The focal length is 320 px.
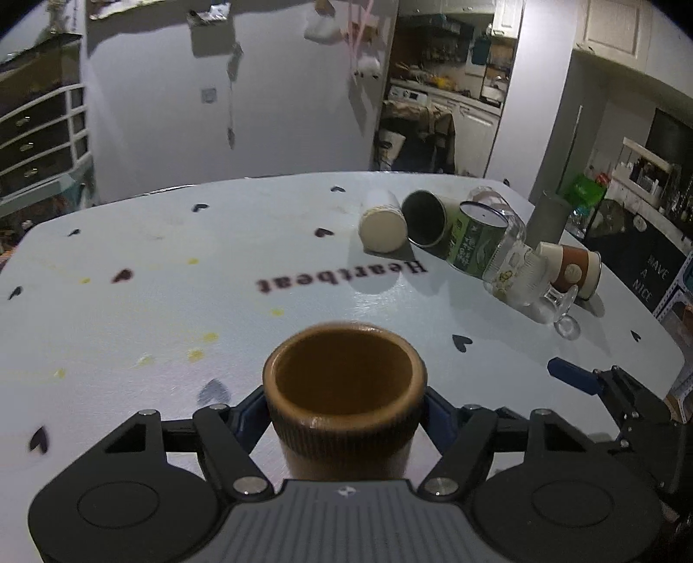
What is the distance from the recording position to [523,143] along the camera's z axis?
151.9 centimetres

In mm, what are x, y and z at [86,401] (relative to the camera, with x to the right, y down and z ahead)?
(-235, 78, 215)

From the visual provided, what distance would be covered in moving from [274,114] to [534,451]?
122.6cm

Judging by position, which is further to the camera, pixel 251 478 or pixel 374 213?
pixel 374 213

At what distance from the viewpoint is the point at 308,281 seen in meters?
0.369

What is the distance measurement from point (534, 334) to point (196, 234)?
47.2cm

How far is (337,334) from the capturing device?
0.446 feet

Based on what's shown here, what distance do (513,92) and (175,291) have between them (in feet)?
6.989

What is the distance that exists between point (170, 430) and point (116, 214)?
0.553 meters

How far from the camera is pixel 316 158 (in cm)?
115.8

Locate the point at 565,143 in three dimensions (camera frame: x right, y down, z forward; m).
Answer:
(1.272, -1.000, 1.349)

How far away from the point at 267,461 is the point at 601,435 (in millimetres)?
336

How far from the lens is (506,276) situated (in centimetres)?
36.1

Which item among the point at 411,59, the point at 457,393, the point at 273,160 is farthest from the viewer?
the point at 411,59

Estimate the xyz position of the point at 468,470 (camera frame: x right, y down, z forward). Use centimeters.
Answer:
(2.8, 3.5, 6.4)

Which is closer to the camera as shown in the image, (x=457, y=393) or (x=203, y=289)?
(x=457, y=393)

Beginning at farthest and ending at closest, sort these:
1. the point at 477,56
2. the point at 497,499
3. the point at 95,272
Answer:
the point at 477,56 → the point at 95,272 → the point at 497,499

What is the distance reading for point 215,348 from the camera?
0.931 ft

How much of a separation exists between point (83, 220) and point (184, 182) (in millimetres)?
685

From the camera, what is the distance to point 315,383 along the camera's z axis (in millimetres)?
139

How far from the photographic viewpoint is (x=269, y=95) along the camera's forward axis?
92.2 centimetres

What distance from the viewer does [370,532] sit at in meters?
0.048

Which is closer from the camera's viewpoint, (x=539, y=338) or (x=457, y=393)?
(x=457, y=393)
